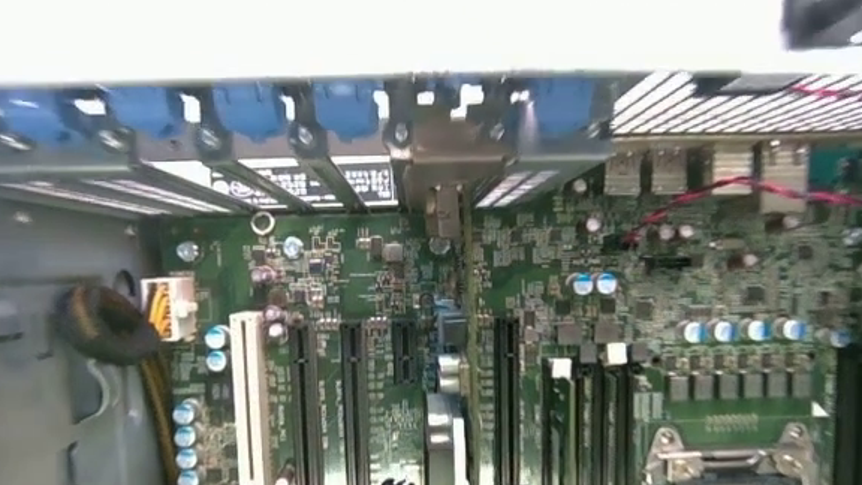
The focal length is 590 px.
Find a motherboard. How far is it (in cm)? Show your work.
Position in the image: (614, 351)
Opposite edges: (178, 459), (834, 386)
Apparent span = √((834 − 178)² + (459 − 386)²) = 660 px
Physical span ≈ 27.2 cm
Distance = focal length × physical span / apparent span = 590 × 27.2 / 660 = 24.3 cm
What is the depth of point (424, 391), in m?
0.240
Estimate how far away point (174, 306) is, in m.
0.213
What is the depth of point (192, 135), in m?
0.125
